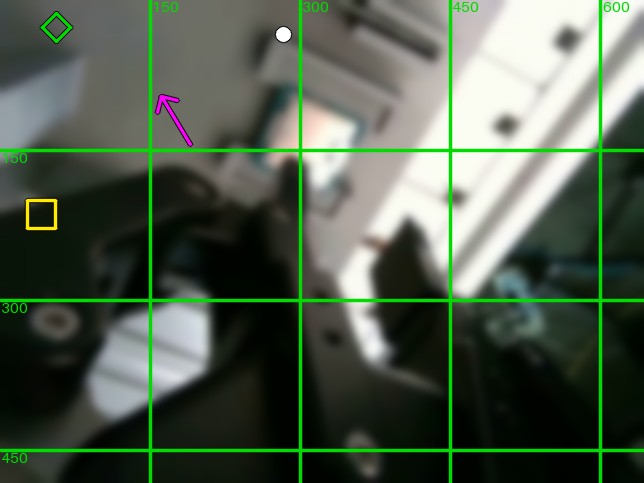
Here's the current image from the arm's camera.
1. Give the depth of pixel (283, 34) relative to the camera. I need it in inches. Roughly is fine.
8 in
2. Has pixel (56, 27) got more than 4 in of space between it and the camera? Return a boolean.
true
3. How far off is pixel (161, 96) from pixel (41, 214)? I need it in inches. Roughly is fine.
6 in
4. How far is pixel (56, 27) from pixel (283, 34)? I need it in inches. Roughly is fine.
4 in
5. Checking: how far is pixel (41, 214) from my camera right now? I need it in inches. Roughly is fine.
3 in
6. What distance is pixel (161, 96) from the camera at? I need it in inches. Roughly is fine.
8 in
